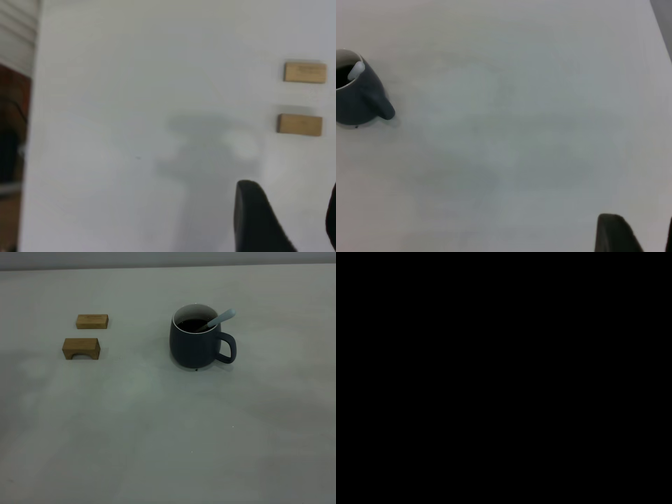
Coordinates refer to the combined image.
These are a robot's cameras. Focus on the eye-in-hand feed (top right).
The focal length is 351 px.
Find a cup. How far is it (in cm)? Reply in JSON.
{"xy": [348, 104], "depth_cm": 50.7}
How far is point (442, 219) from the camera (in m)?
0.48
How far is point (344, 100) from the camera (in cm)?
49.9
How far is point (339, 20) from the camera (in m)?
0.66
